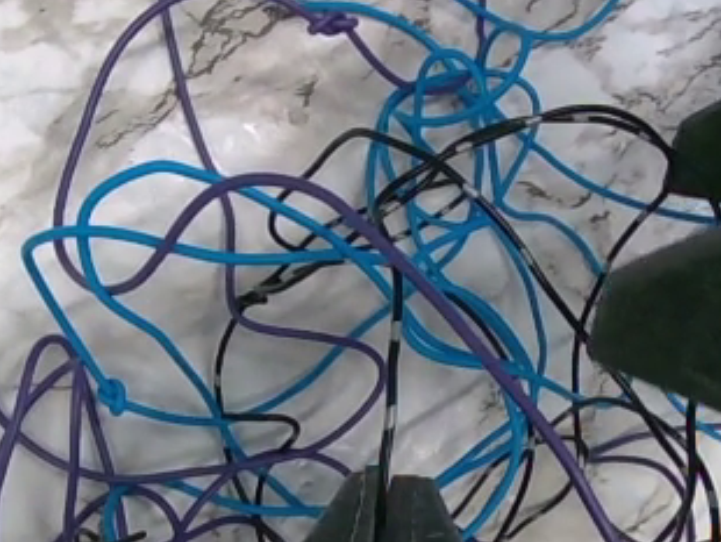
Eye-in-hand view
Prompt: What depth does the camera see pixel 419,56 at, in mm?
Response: 228 mm

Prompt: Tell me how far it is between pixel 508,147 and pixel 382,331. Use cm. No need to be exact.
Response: 6 cm

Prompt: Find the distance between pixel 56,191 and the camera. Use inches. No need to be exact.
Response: 8 in

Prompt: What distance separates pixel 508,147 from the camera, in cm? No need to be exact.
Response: 23 cm

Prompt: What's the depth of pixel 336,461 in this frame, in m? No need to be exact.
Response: 0.21 m

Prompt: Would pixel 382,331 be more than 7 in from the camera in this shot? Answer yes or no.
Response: yes

